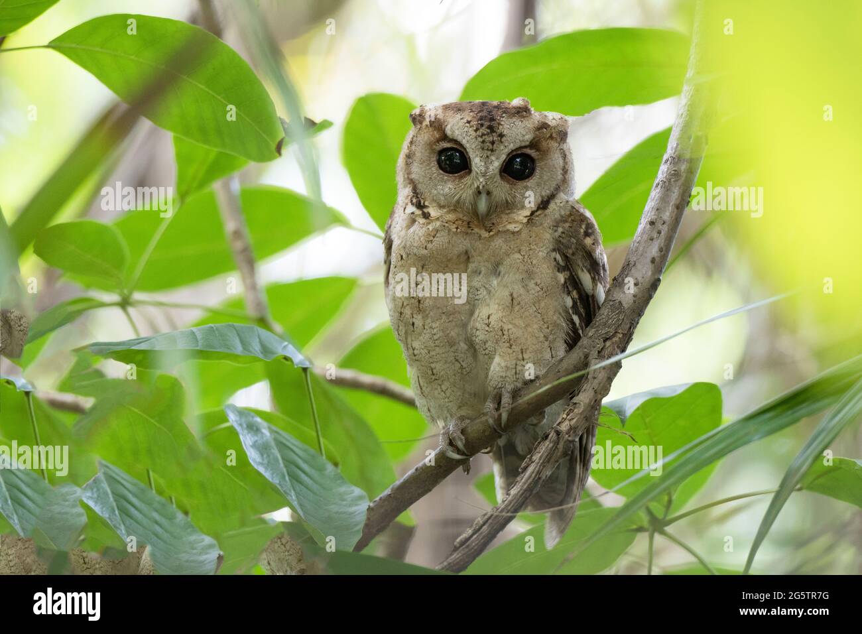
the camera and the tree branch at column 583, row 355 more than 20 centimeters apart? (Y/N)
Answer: Y
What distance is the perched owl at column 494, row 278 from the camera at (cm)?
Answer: 55.8 centimeters
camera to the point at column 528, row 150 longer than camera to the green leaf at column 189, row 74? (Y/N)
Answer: Y
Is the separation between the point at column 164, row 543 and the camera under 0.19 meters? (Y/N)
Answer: N
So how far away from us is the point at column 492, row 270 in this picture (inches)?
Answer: 22.0 inches
